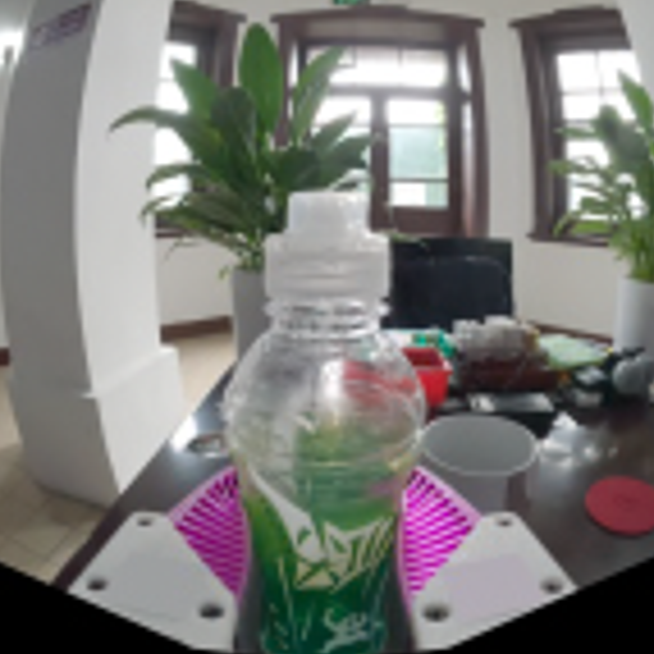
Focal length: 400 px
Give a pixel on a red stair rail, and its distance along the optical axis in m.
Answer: There isn't a red stair rail in this view.
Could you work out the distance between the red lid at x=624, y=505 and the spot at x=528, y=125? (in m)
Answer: ~3.65 meters
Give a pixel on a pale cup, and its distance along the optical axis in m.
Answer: x=482, y=459, 0.27 meters
